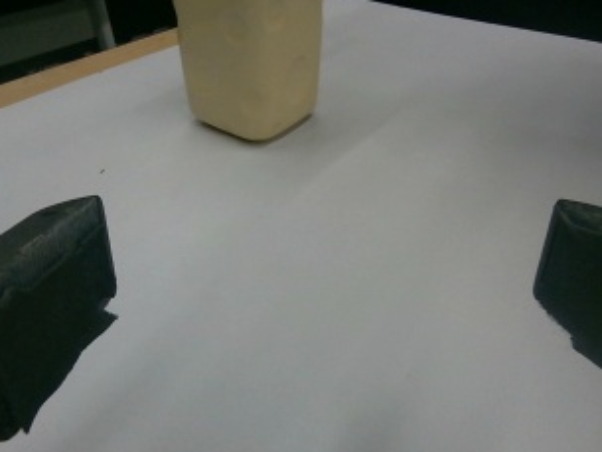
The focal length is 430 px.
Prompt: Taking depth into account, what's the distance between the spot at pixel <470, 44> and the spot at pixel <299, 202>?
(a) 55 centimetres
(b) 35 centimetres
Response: b

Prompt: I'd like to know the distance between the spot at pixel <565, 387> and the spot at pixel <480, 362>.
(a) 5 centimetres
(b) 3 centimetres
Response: b

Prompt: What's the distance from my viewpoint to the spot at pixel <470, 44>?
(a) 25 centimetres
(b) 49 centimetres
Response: b

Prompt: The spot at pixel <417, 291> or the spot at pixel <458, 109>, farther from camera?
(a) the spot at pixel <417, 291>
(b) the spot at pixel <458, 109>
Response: b

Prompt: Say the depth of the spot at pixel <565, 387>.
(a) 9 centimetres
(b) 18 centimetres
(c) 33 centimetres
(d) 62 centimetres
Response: b

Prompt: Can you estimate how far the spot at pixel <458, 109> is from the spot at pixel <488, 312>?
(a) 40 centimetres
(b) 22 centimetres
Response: b

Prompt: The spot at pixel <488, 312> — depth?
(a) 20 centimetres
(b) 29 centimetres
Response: a

